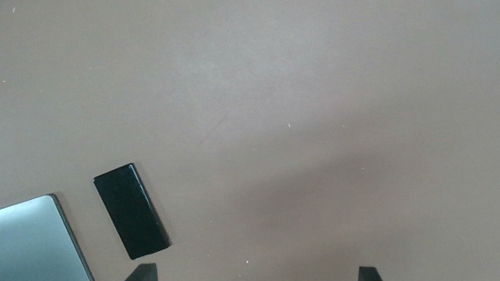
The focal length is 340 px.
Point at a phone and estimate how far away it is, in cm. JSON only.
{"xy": [131, 211], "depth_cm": 57.7}
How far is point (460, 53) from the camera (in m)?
0.544
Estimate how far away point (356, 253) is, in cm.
59.3
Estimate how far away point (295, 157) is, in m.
0.568
